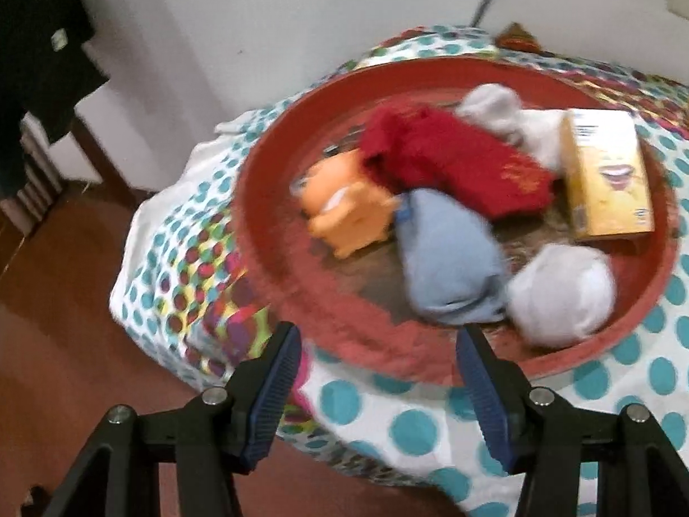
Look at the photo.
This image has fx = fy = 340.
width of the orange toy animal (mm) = 46
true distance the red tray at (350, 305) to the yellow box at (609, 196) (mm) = 175
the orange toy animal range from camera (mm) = 194
